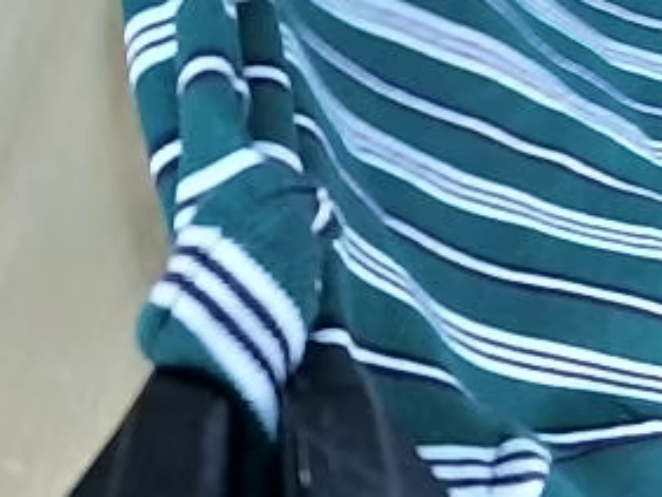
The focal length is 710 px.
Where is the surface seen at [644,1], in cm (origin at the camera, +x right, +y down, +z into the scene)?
(11.4, -9.2, 30.4)

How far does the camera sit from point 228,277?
0.076 metres

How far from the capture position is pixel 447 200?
19.1 centimetres

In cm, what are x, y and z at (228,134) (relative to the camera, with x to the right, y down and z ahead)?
(-1.8, -2.0, 12.5)

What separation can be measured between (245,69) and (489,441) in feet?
0.298

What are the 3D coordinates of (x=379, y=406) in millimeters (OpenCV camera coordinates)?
(5, 16, 72)

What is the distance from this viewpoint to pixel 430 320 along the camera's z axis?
0.162 m

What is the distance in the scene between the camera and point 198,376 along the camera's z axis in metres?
0.072

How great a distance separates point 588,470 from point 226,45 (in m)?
0.123

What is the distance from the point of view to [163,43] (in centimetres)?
14.8

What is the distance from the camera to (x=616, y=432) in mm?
182

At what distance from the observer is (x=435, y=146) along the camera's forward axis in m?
0.198

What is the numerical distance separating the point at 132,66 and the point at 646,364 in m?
0.151

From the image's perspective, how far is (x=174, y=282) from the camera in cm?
7.7

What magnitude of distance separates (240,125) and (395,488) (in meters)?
0.081

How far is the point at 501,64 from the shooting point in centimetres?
22.7

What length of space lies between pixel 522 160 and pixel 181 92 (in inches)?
4.51
